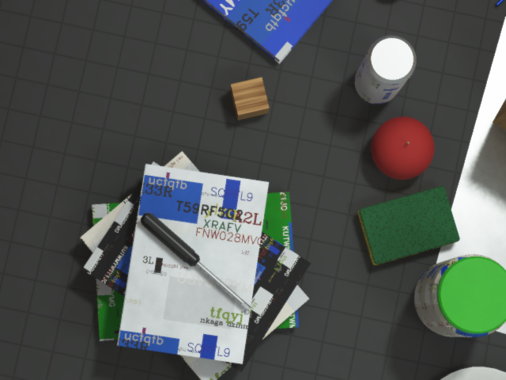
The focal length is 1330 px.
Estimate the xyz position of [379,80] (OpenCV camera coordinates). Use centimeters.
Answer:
(13.5, -11.7, 142.3)

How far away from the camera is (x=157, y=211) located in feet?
4.755

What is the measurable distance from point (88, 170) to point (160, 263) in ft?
0.533

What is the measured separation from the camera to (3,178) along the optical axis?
1530mm

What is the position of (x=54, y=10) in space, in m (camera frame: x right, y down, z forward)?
(-0.231, -0.208, 1.553)

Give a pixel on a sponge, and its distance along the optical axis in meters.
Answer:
(408, 225), 1.513 meters

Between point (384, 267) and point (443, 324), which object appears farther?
point (384, 267)

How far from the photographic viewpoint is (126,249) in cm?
147.7

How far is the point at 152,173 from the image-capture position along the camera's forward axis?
1.454 m

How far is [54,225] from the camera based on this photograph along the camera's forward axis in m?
1.526

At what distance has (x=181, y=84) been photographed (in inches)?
60.95

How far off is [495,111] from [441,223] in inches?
6.00

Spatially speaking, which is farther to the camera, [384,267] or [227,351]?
[384,267]

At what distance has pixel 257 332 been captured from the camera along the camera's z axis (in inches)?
57.91

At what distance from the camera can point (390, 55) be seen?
142.2cm

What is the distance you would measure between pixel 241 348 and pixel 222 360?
0.024 metres

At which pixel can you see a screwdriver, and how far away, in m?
[183,251], 1.430 m

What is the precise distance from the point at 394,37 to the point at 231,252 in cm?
29.1
